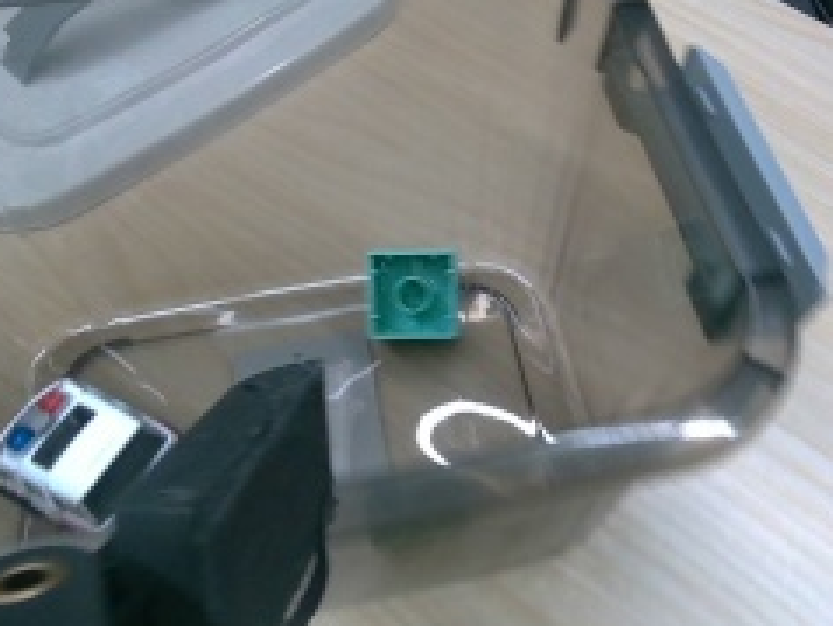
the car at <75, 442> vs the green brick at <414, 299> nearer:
the car
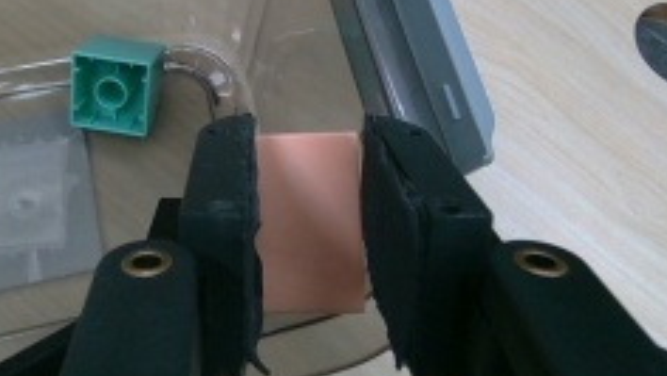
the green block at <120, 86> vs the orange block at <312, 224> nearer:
the orange block
